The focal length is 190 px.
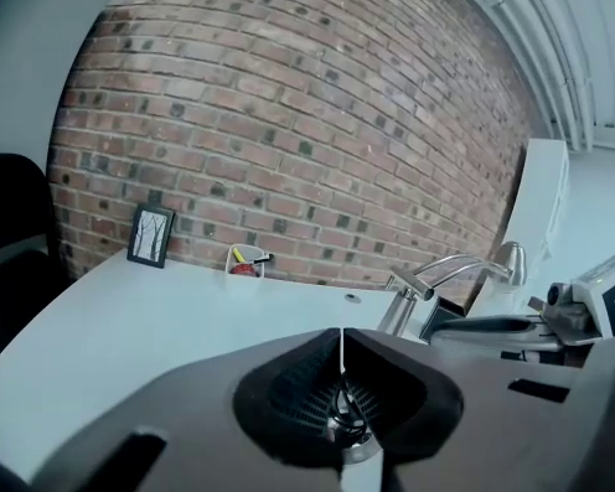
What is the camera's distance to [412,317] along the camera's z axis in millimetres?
552

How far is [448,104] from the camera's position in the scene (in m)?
0.512

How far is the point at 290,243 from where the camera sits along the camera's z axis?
1.907ft

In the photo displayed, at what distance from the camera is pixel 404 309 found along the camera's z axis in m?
0.151

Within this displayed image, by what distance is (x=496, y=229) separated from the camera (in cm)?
86.5

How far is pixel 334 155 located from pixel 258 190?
24.0 cm

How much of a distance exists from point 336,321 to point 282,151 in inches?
18.78

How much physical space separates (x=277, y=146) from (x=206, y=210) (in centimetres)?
25.7

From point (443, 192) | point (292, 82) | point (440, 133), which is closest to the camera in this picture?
point (292, 82)

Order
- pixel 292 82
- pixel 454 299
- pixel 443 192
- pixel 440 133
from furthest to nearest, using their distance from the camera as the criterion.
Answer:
pixel 454 299 > pixel 443 192 > pixel 440 133 > pixel 292 82

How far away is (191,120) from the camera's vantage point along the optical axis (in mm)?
402

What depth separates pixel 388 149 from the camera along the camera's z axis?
538mm

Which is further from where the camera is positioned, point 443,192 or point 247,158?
point 443,192

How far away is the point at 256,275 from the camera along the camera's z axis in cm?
47.2

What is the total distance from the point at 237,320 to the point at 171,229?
0.322 metres

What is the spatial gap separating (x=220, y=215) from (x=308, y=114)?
14.52 inches

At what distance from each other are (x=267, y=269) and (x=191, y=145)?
410mm

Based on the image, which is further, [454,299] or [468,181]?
[454,299]

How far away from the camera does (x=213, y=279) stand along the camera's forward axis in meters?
0.498

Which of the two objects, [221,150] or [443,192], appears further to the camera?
[443,192]

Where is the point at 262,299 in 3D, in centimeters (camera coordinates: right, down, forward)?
(-11.9, 13.8, 48.2)

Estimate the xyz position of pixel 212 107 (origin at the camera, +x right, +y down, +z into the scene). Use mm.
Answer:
(-258, -351, 401)

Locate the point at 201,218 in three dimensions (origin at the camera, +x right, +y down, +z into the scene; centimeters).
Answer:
(-29.5, -7.3, 49.7)
